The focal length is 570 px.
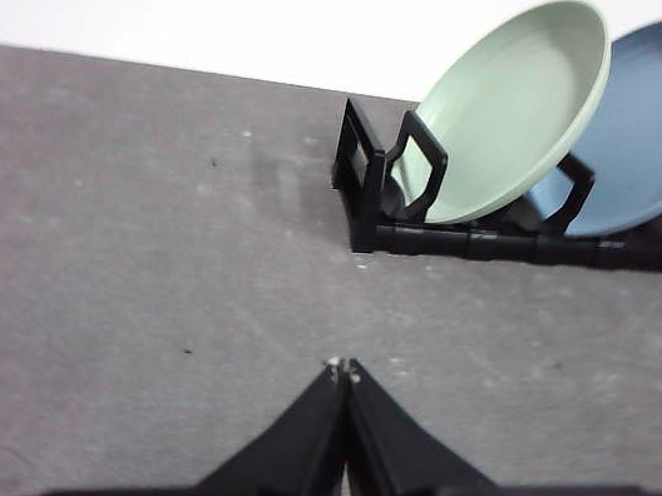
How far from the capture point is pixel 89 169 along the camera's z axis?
470 millimetres

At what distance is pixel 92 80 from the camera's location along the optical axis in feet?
2.11

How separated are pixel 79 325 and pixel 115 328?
0.063ft

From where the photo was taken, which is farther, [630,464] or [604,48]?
[604,48]

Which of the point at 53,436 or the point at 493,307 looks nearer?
the point at 53,436

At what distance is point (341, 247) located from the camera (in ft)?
1.43

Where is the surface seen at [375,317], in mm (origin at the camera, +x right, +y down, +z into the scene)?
(29, 45, 368)

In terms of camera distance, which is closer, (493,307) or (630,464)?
(630,464)

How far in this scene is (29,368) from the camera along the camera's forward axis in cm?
28.6

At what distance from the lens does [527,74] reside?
0.47 m

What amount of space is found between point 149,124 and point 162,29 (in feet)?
0.68

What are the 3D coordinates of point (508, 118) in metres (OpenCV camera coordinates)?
(0.144, -0.106, 0.465)

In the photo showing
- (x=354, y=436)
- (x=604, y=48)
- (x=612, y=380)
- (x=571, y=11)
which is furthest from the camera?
(x=571, y=11)

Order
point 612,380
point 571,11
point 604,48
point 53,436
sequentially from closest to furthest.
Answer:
point 53,436 → point 612,380 → point 604,48 → point 571,11

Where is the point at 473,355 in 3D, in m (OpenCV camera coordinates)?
(0.089, 0.067, 0.351)

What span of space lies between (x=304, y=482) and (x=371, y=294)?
309mm

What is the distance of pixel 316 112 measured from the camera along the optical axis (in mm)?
682

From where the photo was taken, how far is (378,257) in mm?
431

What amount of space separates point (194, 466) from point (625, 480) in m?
0.21

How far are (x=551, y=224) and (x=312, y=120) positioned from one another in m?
0.30

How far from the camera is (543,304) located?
410 mm

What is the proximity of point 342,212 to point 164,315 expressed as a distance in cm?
19.5

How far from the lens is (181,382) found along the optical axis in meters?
0.29
